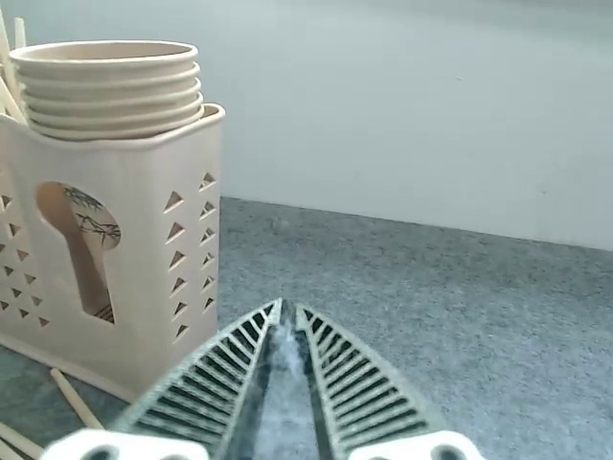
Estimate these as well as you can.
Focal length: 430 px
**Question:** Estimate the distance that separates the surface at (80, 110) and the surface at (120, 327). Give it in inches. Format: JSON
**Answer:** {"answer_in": 4.4}

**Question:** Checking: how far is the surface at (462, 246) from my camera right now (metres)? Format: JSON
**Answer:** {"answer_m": 0.443}

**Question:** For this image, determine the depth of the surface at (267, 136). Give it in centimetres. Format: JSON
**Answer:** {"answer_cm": 45.4}

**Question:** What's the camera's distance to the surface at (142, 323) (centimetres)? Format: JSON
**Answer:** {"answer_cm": 21.5}

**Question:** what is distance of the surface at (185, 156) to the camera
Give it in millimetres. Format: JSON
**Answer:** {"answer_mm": 192}

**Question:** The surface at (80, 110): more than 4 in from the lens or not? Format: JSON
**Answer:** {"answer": true}

